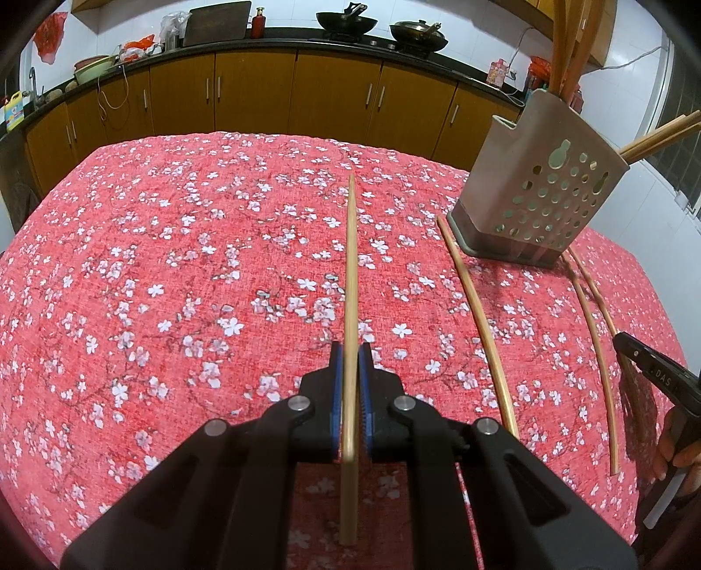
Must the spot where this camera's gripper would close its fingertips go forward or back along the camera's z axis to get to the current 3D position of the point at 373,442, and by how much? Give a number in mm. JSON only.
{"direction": "back", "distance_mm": 66}

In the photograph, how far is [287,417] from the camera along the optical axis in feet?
0.228

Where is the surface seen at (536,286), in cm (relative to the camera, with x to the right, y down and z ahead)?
(17.0, 0.0, 20.3)

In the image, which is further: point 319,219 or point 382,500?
point 319,219

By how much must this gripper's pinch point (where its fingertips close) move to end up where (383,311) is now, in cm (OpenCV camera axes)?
(2.0, -2.0, 2.4)

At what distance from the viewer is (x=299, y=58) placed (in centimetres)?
85.5

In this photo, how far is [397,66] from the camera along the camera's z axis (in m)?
0.907

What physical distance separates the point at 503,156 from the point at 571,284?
17.8cm

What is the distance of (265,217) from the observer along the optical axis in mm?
188

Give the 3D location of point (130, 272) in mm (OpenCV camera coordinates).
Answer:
(-144, -9, 134)

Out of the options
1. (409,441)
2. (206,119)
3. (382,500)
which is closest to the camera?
(409,441)

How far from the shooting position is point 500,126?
148 millimetres

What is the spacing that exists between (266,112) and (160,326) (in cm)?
129.3

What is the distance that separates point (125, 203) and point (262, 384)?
0.209 metres

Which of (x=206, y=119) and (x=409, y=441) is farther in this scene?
(x=206, y=119)

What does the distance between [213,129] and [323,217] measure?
1.313 m

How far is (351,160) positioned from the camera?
26.9cm

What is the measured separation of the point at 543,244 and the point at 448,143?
130.5cm

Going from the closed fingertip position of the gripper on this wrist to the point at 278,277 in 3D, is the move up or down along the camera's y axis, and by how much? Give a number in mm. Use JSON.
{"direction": "up", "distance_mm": 40}

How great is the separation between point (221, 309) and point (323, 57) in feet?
4.103

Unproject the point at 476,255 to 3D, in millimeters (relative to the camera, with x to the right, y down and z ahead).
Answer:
(106, -25, 206)

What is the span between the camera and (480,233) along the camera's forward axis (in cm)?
19.2

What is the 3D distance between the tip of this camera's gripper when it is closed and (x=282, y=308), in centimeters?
4.4

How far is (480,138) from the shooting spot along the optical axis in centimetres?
118.8

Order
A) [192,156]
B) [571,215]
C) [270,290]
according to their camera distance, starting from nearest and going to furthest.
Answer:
[270,290] → [571,215] → [192,156]

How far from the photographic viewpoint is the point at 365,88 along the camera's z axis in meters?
0.997

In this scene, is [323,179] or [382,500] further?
[323,179]
